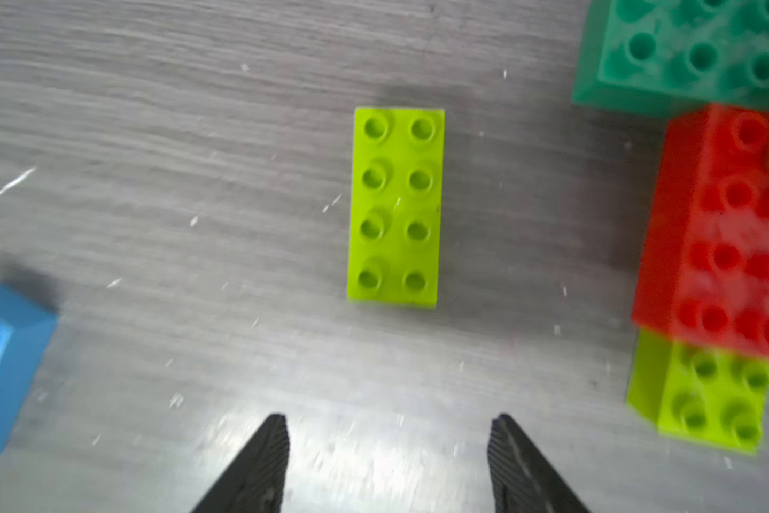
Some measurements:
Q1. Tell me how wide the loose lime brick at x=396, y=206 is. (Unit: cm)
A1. 3.2 cm.

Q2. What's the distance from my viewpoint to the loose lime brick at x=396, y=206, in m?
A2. 0.128 m.

